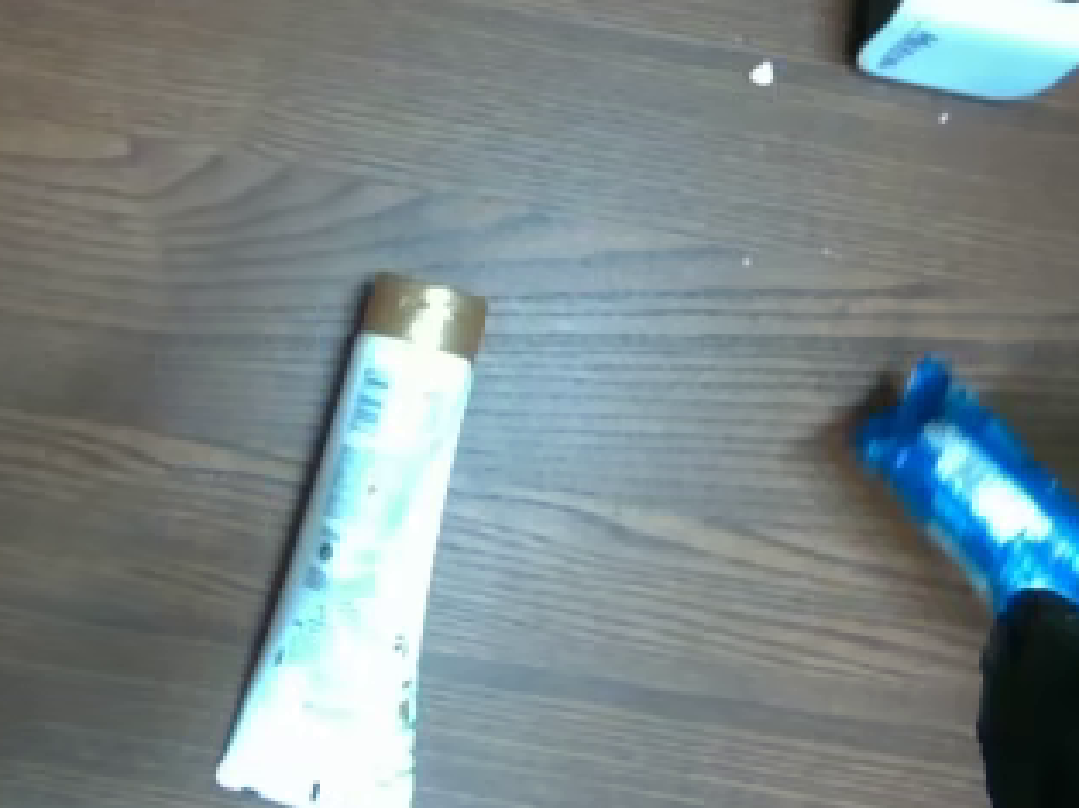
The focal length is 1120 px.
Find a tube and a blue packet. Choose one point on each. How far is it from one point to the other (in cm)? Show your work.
Tube: at (317, 754), depth ≈ 43.3 cm
Blue packet: at (981, 496), depth ≈ 43.2 cm
Difference across the image ≈ 27.7 cm
Depth difference = 43.3 - 43.2 = 0.1 cm
Distance = sqrt(difference across the image^2 + depth difference^2) = sqrt(27.7^2 + 0.1^2) = 27.7 cm
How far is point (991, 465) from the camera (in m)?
0.435
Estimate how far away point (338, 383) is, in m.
0.477
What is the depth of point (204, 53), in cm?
49.7
